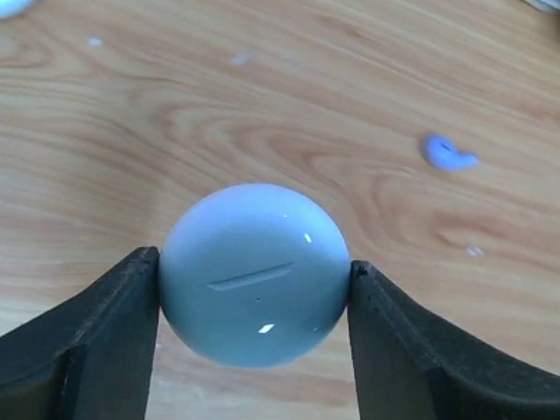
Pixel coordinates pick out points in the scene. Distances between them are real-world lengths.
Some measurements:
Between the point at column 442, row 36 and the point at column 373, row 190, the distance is 0.094 m.
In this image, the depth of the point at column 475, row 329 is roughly 0.312 m.
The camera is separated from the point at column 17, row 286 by 0.223 m.
